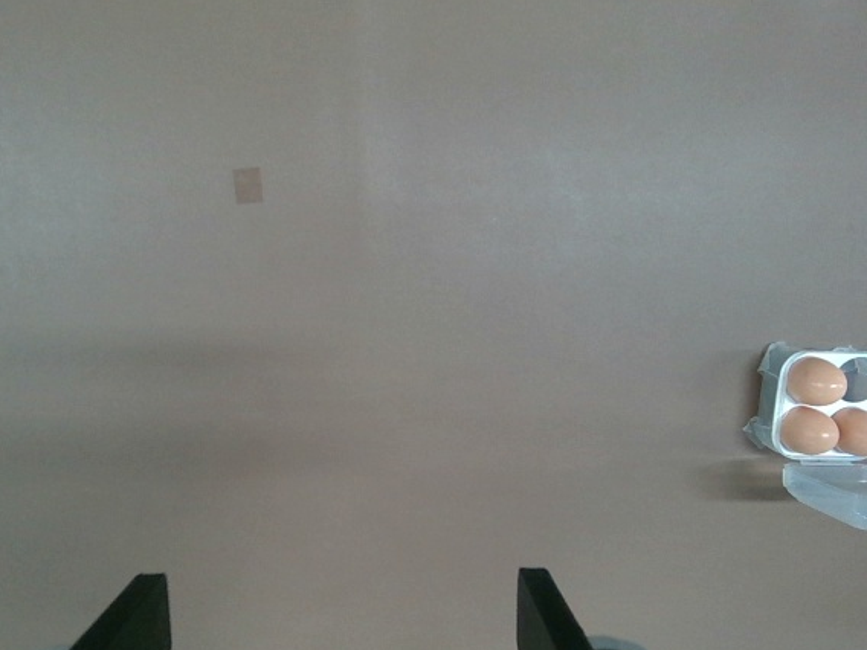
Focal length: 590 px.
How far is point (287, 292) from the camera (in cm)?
52.9
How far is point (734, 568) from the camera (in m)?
0.58
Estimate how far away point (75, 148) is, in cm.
50.5
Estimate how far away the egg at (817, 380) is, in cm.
50.4
